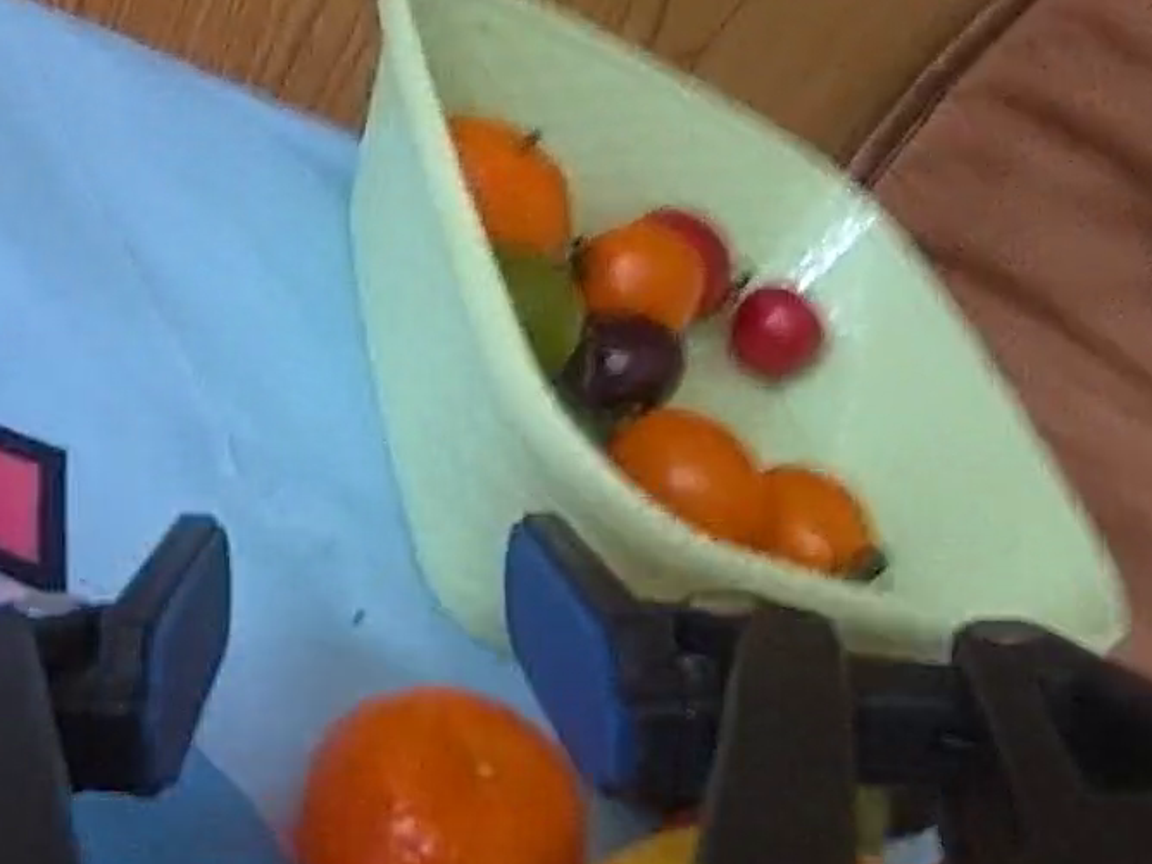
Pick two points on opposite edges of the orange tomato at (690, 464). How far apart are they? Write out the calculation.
True size ≈ 3.3 cm
Edges: (629, 421), (764, 517)
Size in the image = sqrt((764 - 629)^2 + (517 - 421)^2) = 166 px
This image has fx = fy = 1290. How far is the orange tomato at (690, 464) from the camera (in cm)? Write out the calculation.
Distance from the camera = focal length * true size / size in the image = 1290 * 3.3 / 166 = 25.6 cm
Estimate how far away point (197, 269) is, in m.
0.242
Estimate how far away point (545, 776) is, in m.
0.159
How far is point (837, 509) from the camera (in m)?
0.249
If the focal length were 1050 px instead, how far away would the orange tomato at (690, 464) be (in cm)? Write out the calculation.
Distance from the camera = focal length * true size / size in the image = 1050 * 3.3 / 166 = 20.9 cm
